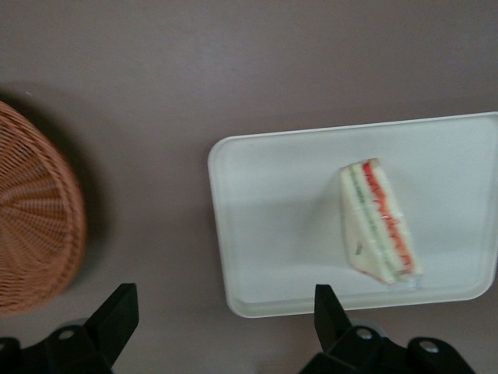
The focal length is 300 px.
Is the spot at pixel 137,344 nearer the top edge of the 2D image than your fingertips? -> no
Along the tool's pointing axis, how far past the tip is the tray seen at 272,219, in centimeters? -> 24.1
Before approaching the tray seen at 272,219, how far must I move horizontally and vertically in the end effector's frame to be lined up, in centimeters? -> 4.3 right; 2.6 down
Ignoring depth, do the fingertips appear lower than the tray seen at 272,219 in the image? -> yes
